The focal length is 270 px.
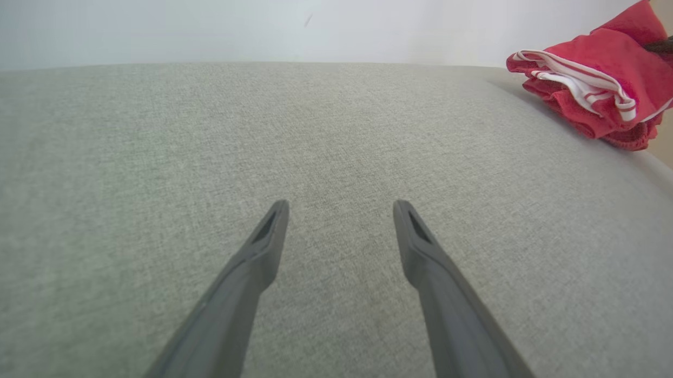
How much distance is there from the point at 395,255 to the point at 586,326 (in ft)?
0.316

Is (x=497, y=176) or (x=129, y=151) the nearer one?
(x=129, y=151)

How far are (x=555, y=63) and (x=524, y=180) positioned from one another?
20.3 cm

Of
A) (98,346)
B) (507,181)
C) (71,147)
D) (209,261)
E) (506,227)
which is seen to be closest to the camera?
(98,346)

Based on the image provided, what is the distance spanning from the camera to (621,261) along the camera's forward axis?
6.01 inches

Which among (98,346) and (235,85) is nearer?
(98,346)

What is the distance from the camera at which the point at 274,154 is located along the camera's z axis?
5.60 inches

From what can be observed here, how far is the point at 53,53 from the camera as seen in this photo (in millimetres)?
240

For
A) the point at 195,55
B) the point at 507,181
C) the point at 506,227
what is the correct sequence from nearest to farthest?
1. the point at 506,227
2. the point at 507,181
3. the point at 195,55

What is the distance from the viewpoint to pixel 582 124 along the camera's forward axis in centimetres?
26.9

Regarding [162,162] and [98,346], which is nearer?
[98,346]

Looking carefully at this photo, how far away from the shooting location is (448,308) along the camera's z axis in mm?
63

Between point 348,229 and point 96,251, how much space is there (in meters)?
0.092

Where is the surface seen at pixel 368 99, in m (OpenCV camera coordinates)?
(0.028, -0.077, 0.224)

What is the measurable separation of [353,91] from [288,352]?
8.15 inches

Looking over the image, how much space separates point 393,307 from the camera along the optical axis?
0.098 meters

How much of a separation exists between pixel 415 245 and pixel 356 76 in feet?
0.754

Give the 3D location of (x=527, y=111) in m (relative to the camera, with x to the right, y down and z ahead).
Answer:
(0.230, -0.094, 0.306)

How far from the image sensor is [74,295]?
76 millimetres

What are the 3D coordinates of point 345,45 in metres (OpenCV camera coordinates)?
(0.016, -0.238, 0.424)

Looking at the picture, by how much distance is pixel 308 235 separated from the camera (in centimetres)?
11.0

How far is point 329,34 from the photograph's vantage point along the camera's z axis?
40.1 centimetres

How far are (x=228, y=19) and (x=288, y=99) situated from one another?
0.731ft
